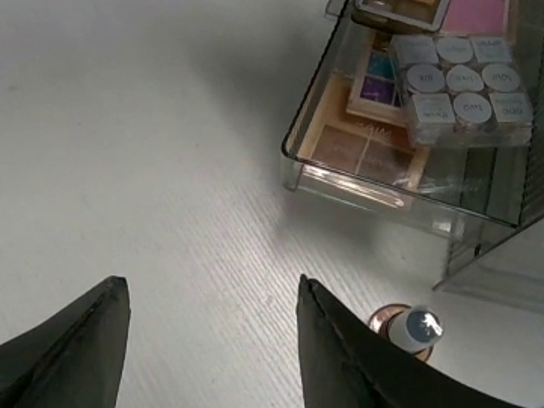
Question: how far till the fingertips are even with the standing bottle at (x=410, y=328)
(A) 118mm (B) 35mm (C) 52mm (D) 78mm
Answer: C

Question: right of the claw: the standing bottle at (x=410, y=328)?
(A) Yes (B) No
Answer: A

